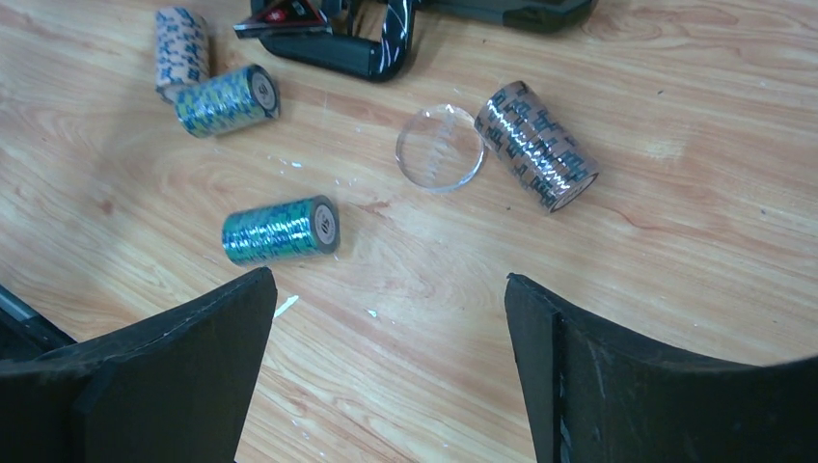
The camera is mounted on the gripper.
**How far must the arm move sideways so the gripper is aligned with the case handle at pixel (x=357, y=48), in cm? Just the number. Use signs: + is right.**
-2.7

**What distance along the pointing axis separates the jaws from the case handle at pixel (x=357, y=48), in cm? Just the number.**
19.1

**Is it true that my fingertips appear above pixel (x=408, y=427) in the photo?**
yes

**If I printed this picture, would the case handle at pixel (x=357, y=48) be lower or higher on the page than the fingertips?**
higher

